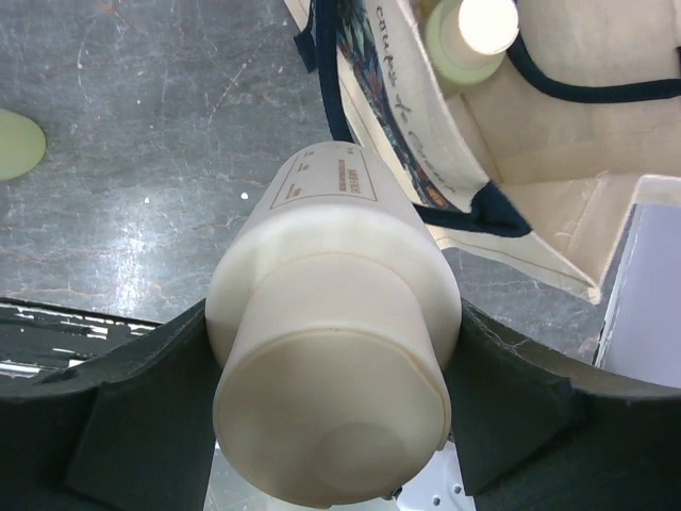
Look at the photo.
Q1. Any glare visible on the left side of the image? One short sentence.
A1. Yes, there's a bright patch of reflected light on the grey surface at left.

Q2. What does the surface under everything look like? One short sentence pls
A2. It's a grey, stone-like surface with thin lighter and brownish veins or scratches.

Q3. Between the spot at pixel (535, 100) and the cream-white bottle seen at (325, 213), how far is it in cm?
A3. About 32.7 cm.

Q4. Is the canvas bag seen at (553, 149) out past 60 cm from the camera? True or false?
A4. false

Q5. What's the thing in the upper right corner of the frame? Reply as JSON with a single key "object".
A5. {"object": "open cream canvas bag with navy trim"}

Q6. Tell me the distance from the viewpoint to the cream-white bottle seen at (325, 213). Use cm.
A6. The depth is 10.6 cm.

